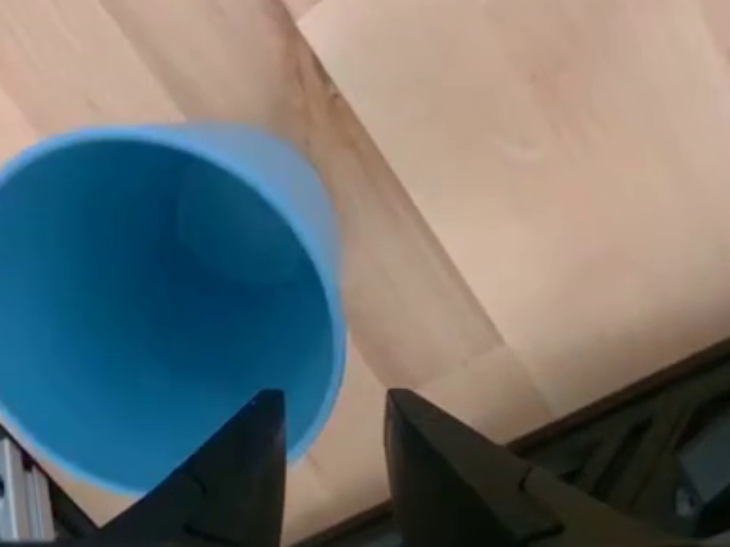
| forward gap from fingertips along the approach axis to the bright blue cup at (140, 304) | 6.8 cm |
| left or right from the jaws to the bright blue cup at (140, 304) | Left |
